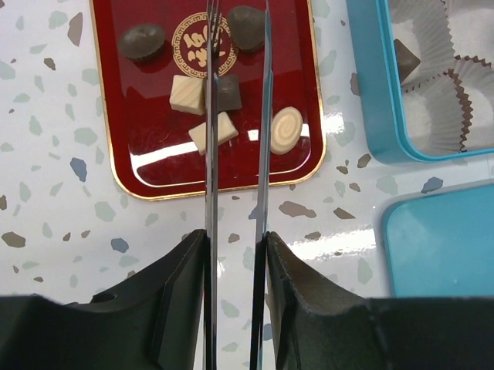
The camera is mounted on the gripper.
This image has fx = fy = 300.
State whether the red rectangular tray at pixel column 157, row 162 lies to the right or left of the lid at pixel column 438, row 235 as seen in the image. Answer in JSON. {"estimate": "left"}
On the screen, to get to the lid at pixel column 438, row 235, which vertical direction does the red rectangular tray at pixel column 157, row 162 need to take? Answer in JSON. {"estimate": "down"}
